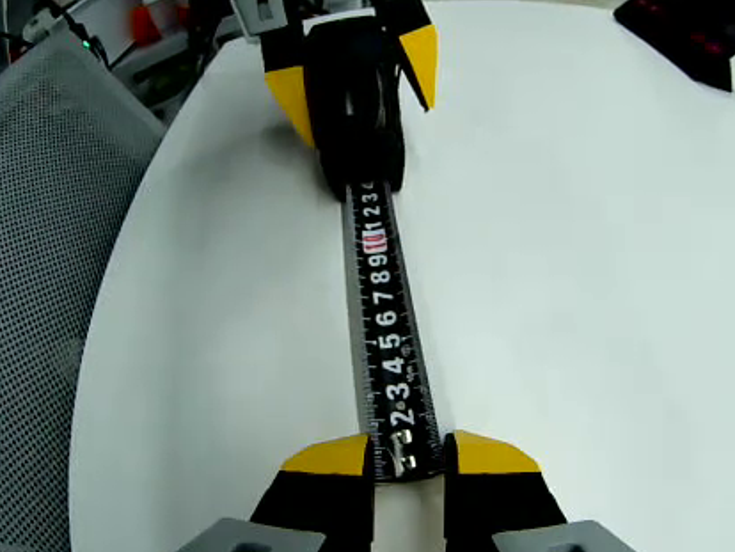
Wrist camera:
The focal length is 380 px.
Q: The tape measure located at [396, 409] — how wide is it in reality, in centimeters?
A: Approx. 2.4 centimeters
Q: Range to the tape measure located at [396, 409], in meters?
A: Approx. 0.118 meters
